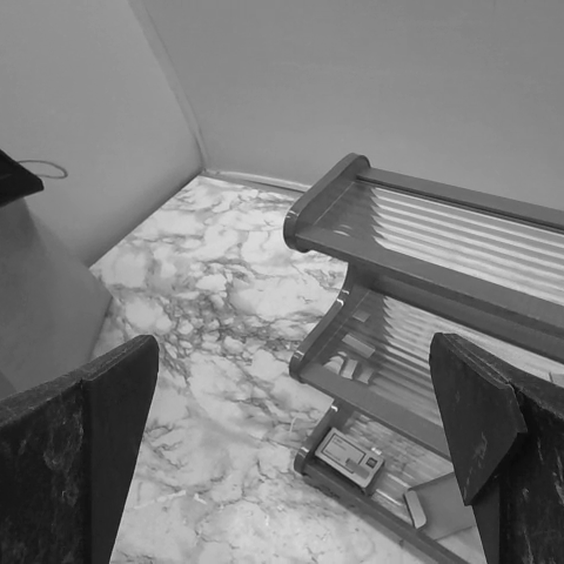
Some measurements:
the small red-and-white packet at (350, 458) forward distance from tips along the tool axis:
0.090 metres
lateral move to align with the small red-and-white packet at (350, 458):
Right 0.047 metres
